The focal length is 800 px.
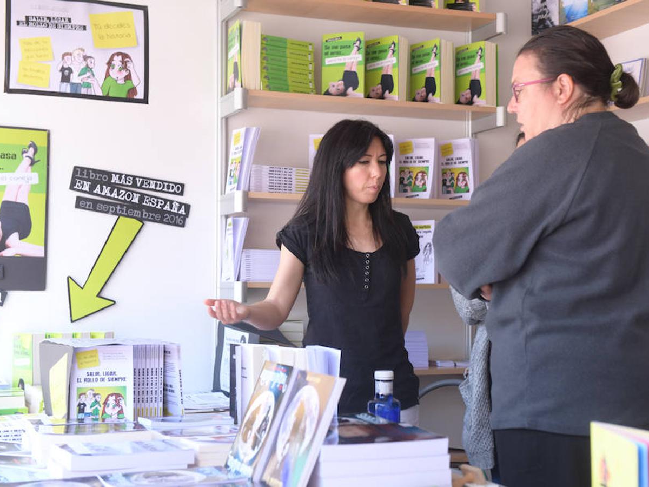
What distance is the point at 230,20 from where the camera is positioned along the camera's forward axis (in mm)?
3399

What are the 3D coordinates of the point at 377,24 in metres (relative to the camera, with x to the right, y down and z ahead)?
(0.24, -1.00, 3.65)

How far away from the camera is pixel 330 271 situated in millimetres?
2352

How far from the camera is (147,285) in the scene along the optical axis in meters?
3.25

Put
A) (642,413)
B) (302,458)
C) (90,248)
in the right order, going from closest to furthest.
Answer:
(302,458)
(642,413)
(90,248)

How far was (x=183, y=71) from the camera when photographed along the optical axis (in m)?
3.35

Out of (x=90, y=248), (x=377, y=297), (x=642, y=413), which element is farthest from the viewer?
(x=90, y=248)

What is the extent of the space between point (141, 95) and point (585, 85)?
6.98 ft

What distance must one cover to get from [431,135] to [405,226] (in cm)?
126

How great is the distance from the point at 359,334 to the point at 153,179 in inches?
53.1

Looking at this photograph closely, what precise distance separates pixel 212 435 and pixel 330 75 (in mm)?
2068

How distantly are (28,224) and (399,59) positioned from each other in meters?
1.67

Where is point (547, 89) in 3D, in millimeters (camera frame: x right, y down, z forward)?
(452, -313, 1619)

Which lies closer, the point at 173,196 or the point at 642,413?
the point at 642,413

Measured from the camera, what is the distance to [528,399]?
59.4 inches

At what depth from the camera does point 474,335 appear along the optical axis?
3.75m

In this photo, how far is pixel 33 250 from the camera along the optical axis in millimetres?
3099

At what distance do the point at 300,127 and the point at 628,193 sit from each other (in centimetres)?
216

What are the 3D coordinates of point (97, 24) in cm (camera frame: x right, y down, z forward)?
(-91, -88, 323)

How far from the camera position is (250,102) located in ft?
10.8

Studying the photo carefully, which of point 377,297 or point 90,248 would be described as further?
point 90,248

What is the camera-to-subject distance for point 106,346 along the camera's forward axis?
206 centimetres

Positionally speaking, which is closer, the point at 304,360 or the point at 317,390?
the point at 317,390
